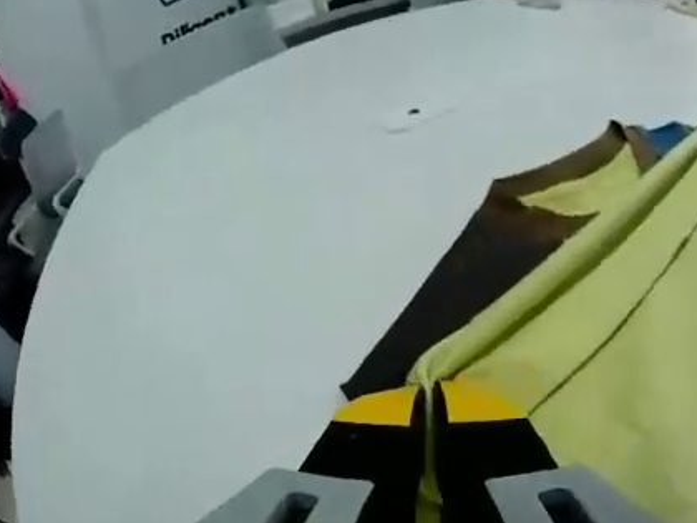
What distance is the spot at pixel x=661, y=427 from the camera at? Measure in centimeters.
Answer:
Close to 8 centimeters.
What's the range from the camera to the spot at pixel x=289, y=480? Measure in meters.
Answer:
0.06 meters from the camera.
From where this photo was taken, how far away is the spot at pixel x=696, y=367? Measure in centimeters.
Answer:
Estimated at 8 centimeters.
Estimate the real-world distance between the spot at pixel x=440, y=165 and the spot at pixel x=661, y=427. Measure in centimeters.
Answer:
Approximately 24 centimeters.
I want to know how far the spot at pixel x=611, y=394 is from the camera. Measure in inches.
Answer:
Around 4 inches.
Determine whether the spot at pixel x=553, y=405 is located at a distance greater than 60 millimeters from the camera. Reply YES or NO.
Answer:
YES
